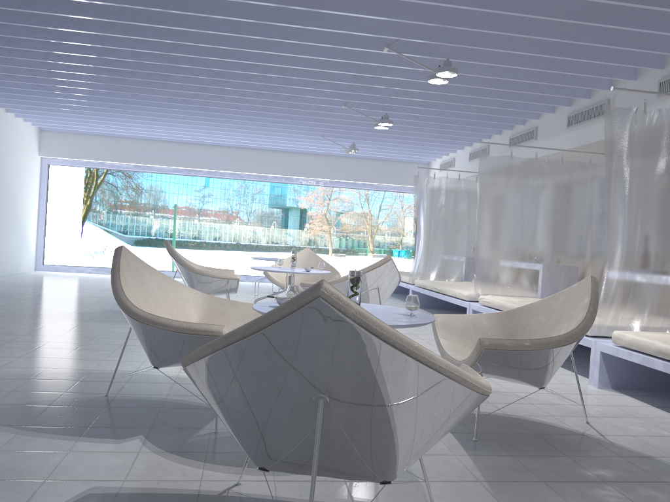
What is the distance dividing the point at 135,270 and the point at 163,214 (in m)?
9.60

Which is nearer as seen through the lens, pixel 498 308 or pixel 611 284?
pixel 611 284

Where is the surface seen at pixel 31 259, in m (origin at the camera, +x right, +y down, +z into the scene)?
(-5.24, 0.15, 10.03)

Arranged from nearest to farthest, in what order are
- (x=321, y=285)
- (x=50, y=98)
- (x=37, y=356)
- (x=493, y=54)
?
1. (x=321, y=285)
2. (x=37, y=356)
3. (x=493, y=54)
4. (x=50, y=98)

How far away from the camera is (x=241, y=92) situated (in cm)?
673

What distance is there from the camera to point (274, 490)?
1.94m

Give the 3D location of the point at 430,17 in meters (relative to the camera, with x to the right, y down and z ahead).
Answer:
(0.68, -1.68, 4.17)

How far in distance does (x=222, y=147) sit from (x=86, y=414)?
8383 millimetres

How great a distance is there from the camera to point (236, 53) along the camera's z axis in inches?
210

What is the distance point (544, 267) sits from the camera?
6.13 m

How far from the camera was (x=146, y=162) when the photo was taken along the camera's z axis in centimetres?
1032

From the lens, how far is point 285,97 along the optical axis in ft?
22.3

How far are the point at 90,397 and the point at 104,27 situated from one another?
131 inches

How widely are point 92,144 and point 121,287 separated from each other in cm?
852

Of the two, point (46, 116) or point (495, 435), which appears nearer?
point (495, 435)

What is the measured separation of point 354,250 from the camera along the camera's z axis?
12.7 metres

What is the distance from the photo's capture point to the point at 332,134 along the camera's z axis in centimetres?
901

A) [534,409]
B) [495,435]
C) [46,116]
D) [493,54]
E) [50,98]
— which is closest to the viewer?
[495,435]

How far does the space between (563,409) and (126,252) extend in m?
2.48

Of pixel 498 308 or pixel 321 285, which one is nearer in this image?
pixel 321 285

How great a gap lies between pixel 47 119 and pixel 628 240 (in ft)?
27.9

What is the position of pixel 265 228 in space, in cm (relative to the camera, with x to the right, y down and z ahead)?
(-148, -48, 1243)

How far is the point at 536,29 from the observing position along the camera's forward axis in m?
4.28
